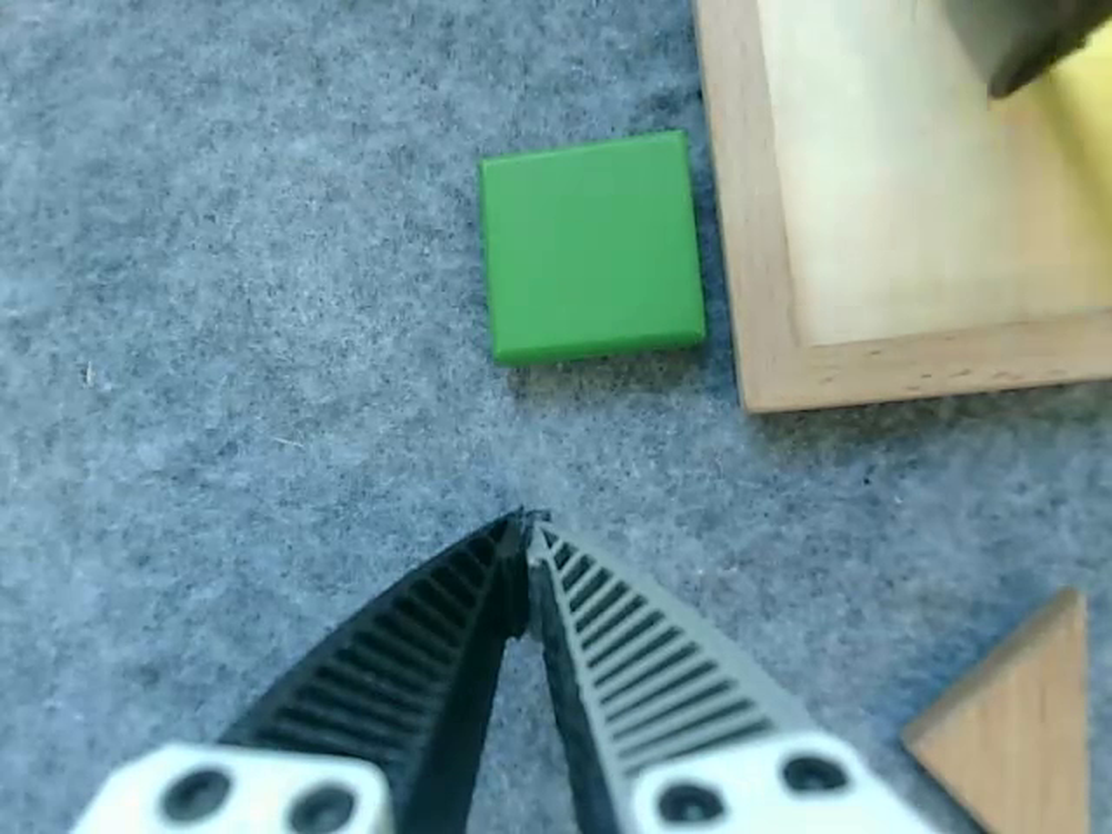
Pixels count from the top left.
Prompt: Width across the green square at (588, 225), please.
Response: 3.3 cm

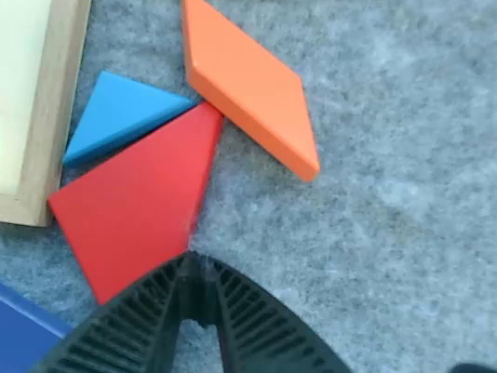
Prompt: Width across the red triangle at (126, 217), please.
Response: 4.9 cm

